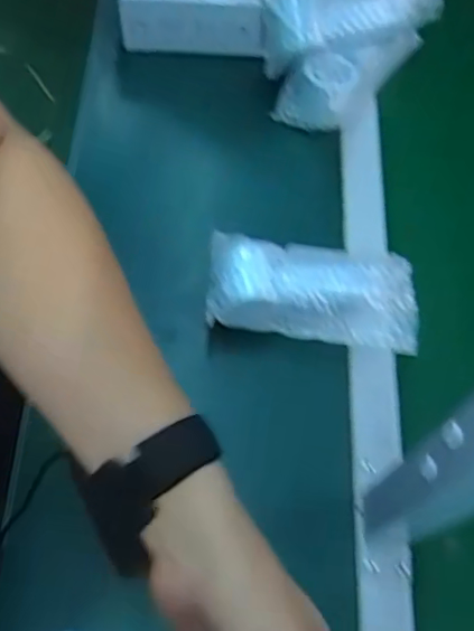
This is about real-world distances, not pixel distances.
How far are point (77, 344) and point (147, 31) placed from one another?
56.0cm

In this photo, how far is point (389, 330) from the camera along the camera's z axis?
594mm

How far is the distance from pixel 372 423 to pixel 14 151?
0.399 metres

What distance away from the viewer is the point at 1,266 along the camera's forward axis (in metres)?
0.312

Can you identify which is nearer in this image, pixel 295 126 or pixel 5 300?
pixel 5 300

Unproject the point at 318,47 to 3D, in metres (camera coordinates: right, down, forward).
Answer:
(0.087, -0.289, 0.704)

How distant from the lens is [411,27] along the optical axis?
0.752 meters

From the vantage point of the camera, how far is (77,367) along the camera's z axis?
0.318 m

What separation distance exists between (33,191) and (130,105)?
0.517 meters

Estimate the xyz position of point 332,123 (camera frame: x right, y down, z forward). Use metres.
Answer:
(0.104, -0.210, 0.712)

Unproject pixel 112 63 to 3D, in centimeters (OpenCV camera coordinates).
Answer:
(-15.2, -30.6, 77.6)

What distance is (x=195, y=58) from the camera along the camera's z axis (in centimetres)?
77.7

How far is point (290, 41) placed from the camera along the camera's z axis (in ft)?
2.271

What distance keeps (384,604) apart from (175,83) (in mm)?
616

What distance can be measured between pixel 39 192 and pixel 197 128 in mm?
502

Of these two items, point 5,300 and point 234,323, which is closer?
point 5,300

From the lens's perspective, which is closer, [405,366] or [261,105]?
[405,366]

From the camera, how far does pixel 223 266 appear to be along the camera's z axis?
0.579m

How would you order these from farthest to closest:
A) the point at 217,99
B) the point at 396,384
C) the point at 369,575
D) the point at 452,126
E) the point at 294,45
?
the point at 452,126 > the point at 217,99 > the point at 294,45 > the point at 396,384 > the point at 369,575

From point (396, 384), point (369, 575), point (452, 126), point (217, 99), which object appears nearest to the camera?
point (369, 575)

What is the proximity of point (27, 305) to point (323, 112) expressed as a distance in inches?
19.03

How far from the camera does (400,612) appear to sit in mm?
507

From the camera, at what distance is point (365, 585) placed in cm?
52.3
